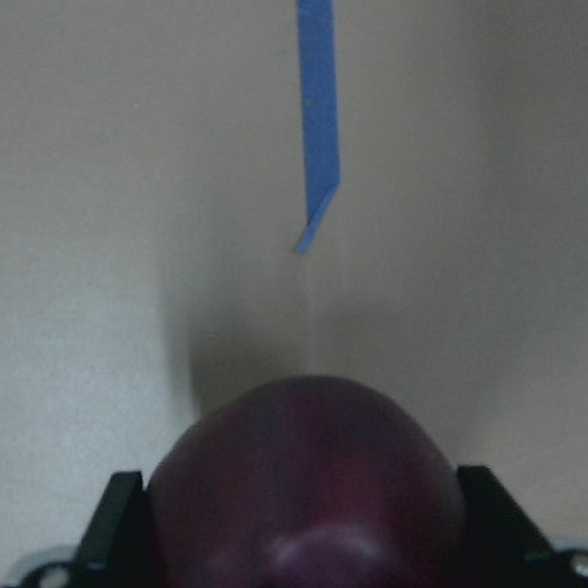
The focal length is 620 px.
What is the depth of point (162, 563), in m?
0.125
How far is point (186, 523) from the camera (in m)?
0.125
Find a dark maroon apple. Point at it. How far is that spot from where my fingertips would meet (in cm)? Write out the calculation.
Where the fingertips would meet: at (297, 491), depth ≈ 16.0 cm
Dark maroon apple: at (309, 484), depth ≈ 12.0 cm
Ahead = object depth - fingertip depth = 12.0 - 16.0 = -4.0 cm
Right of the fingertips ≈ -0.1 cm
Down from the fingertips ≈ -1.6 cm
Straight-line distance = sqrt(ahead^2 + right^2 + down^2) = sqrt((-4.0)^2 + (-0.1)^2 + (-1.6)^2) = 4.3 cm
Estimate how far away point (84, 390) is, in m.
0.182
